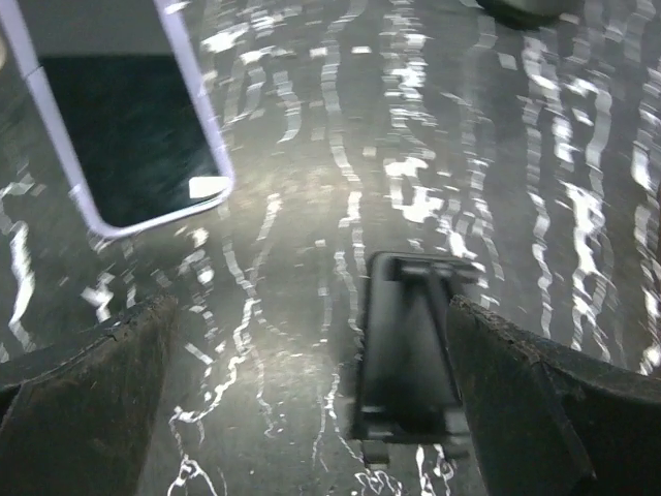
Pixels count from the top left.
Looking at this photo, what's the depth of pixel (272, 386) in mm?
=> 264 mm
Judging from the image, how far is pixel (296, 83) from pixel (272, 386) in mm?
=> 180 mm
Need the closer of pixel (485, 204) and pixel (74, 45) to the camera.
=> pixel (74, 45)
